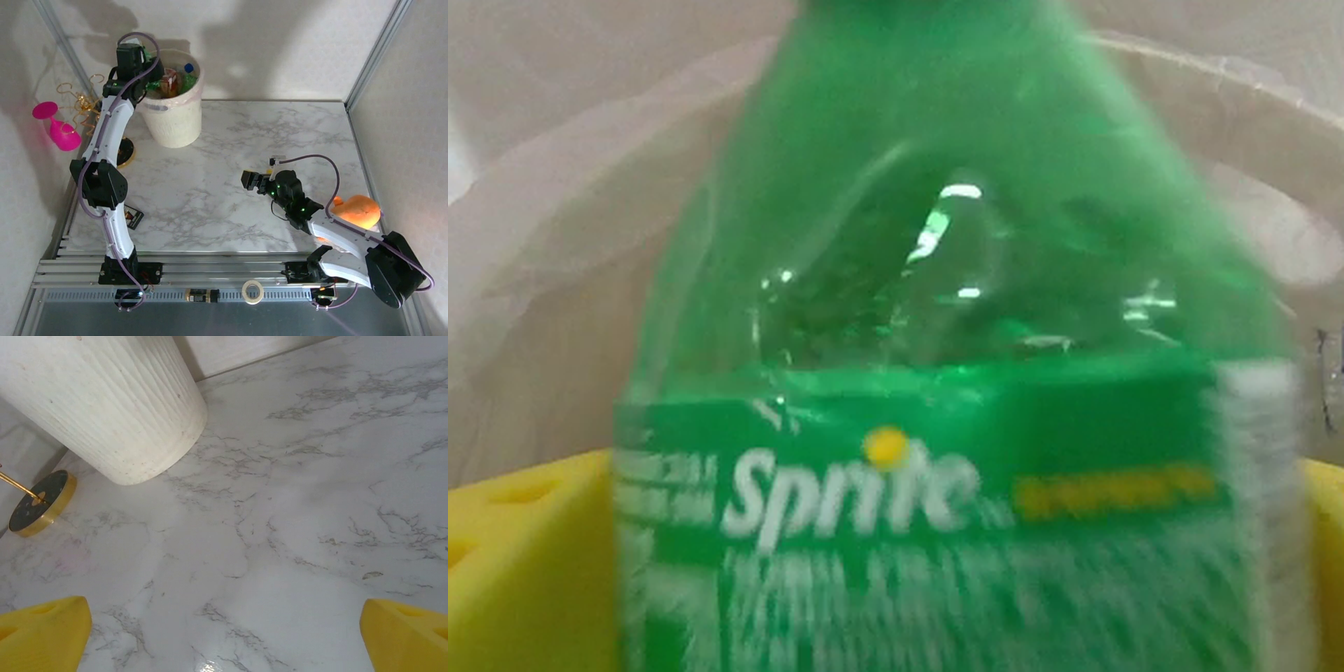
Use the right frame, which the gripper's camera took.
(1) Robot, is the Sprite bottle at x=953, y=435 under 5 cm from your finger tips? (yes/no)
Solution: yes
